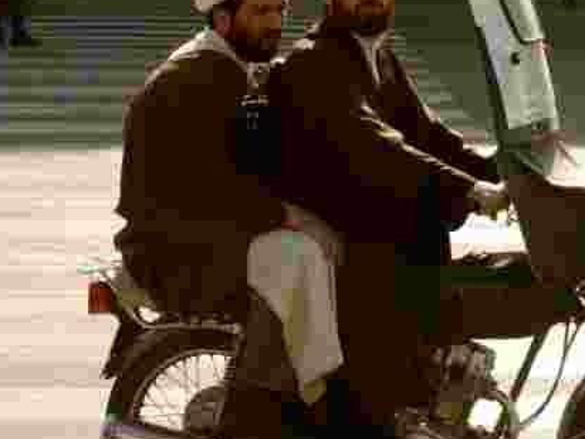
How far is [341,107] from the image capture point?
275 inches

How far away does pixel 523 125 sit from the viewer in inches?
271

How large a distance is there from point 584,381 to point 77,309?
4.20 metres

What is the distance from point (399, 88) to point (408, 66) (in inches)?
602

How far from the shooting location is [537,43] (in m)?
6.98

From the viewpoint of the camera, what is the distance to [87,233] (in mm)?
13126

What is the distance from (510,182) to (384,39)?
0.62 m

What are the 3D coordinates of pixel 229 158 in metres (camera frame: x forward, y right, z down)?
(7.23, -0.16, -0.16)

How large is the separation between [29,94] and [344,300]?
12880mm

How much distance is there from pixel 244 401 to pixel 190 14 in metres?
20.8

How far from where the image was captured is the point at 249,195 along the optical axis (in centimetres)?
716

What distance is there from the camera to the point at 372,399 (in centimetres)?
693

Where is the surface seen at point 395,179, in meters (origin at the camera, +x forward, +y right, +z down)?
(6.91, 0.25, -0.10)

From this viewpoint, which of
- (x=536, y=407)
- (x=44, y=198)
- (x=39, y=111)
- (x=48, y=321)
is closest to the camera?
(x=536, y=407)

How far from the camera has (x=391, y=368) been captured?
695 centimetres

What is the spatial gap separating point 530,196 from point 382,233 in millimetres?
390

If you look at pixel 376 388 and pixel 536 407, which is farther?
pixel 536 407

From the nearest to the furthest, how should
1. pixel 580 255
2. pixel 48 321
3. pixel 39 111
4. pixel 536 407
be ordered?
1. pixel 580 255
2. pixel 536 407
3. pixel 48 321
4. pixel 39 111

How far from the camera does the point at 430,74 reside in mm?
21844

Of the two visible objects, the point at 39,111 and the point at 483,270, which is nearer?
the point at 483,270

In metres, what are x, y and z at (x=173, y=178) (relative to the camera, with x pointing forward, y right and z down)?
(7.26, -0.31, -0.11)

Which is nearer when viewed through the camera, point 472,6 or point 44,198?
point 472,6

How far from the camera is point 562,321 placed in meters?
7.12
